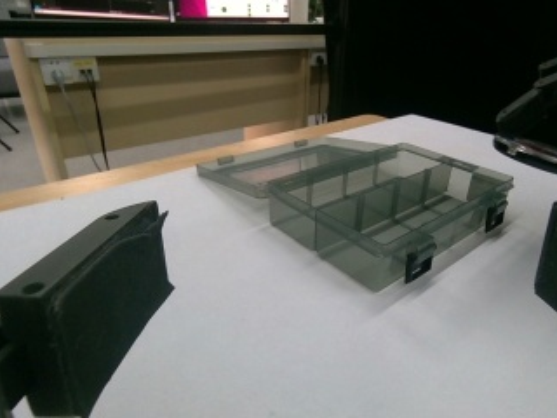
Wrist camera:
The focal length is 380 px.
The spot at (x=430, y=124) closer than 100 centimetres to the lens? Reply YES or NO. YES
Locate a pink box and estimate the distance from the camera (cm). Not in this picture
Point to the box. (x=385, y=209)
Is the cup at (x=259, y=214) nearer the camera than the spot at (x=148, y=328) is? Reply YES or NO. Cup not found
